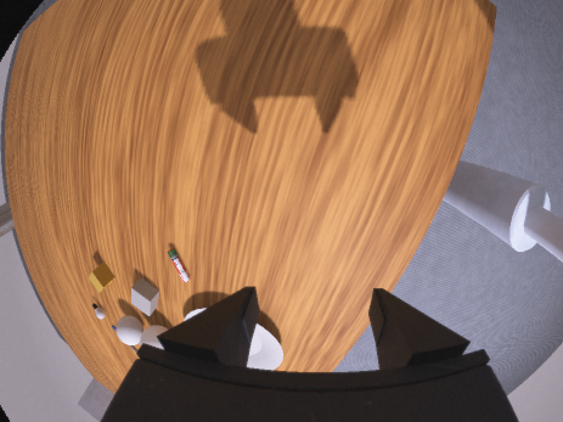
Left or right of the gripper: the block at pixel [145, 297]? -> Left.
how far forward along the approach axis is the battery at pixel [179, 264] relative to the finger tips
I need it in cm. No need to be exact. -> Approximately 11 centimetres.
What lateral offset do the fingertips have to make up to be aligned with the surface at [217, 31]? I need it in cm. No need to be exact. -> Left: 9 centimetres.
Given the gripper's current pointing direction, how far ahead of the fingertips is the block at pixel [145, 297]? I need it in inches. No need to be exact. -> Approximately 4 inches.
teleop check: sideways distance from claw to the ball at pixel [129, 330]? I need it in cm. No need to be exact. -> Left: 32 centimetres.
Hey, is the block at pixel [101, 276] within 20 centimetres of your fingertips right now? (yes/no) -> No.
